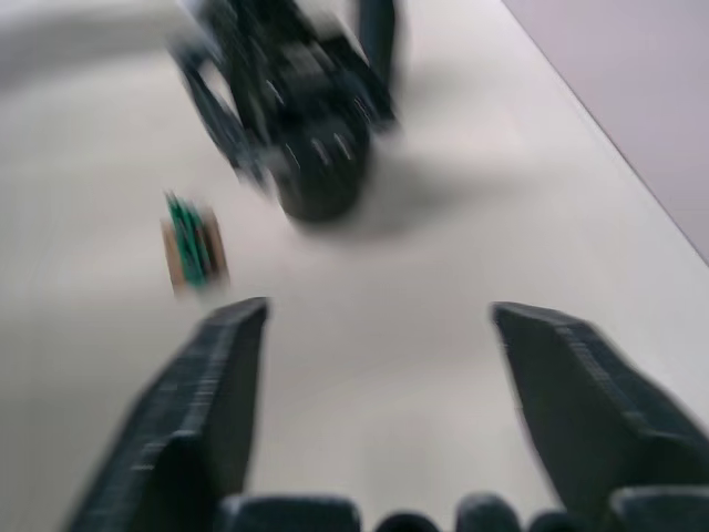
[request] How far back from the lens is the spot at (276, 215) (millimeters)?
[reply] 223 mm
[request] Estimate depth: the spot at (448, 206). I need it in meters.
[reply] 0.229 m
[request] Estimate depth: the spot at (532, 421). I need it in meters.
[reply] 0.080 m
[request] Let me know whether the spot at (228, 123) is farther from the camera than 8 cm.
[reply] Yes
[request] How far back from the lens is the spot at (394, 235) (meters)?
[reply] 0.220 m
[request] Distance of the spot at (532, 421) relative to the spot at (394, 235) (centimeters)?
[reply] 14.6 cm
